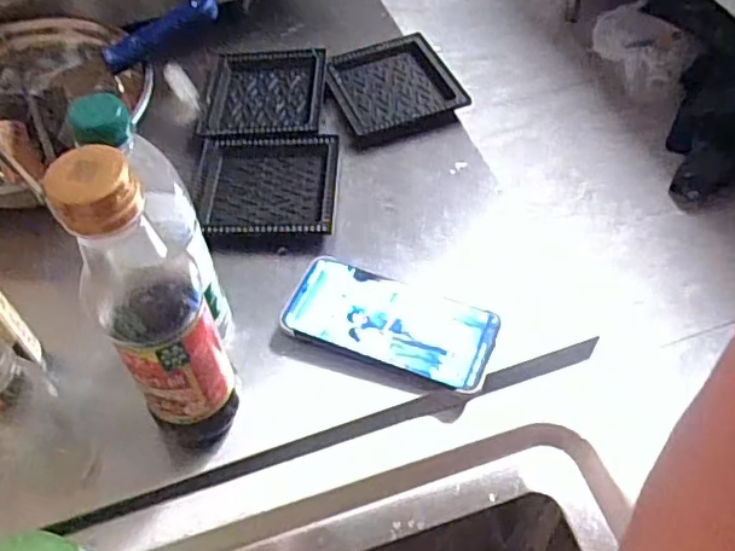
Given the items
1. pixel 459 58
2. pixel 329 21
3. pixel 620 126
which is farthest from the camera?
pixel 459 58

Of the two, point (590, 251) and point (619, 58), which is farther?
point (619, 58)

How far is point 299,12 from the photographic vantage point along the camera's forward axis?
90.6cm

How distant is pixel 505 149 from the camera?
2091mm

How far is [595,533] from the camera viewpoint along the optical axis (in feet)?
1.623

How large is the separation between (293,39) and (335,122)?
9.49 inches

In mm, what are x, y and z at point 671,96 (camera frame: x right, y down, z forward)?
(905, -534, 2094)

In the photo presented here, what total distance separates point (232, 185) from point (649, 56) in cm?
182.5

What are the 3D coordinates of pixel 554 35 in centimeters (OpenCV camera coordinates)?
(65.7, -84.4, 247.4)

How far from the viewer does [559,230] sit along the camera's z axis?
1907 millimetres

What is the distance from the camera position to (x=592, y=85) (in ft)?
7.286

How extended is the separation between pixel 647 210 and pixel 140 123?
1.560m

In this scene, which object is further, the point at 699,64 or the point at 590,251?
the point at 699,64

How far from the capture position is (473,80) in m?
2.308

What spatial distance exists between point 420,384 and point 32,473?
0.288 metres

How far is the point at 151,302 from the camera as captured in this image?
0.395 metres

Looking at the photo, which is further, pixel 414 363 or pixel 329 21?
pixel 329 21

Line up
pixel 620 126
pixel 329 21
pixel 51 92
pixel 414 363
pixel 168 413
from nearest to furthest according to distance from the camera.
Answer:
pixel 168 413
pixel 414 363
pixel 51 92
pixel 329 21
pixel 620 126

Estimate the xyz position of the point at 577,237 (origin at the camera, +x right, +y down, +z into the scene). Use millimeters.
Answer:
(560, -102, 1880)

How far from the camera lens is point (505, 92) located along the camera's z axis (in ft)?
7.392

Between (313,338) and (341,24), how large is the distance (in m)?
0.517

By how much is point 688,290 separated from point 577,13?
127.7cm

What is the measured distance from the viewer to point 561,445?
1.752 feet
